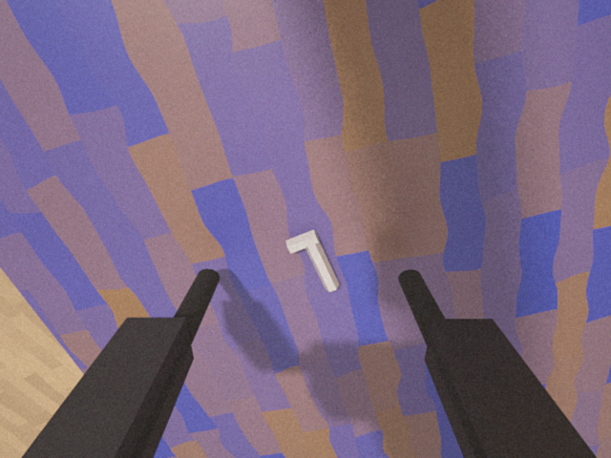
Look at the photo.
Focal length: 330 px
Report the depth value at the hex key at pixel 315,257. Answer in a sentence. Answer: Seen from the camera, the hex key at pixel 315,257 lies at a depth of 15.7 cm.
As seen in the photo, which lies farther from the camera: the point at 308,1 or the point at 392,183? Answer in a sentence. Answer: Of the point at 308,1 and the point at 392,183, the one farther from the camera is the point at 392,183.
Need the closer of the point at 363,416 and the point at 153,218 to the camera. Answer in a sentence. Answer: Between the point at 363,416 and the point at 153,218, the one closer to the camera is the point at 153,218.
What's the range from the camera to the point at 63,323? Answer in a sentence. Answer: The camera sees the point at 63,323 at a depth of 18.1 cm.
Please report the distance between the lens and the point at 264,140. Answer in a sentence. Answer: The camera sees the point at 264,140 at a depth of 14.0 cm.
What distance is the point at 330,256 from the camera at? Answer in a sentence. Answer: In camera coordinates, the point at 330,256 has a depth of 16.4 cm.
